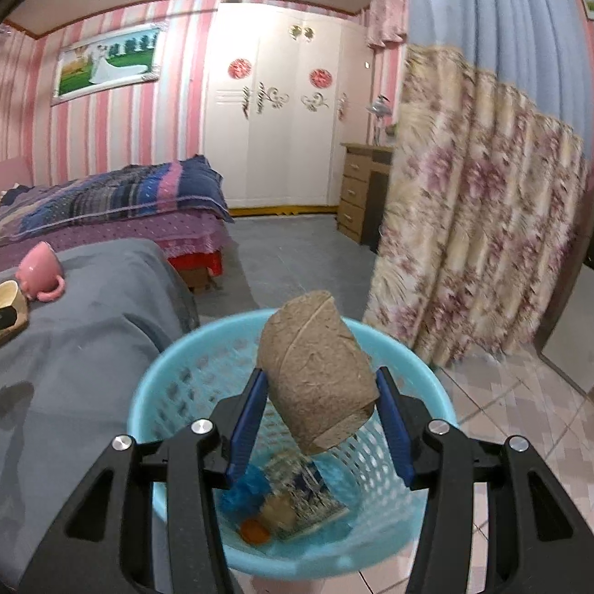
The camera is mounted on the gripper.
Of the two, the brown cardboard roll @ (324, 395) and the basket, which one is farther back? Answer in a sentence.
Of the brown cardboard roll @ (324, 395) and the basket, the more distant from the viewpoint is the basket.

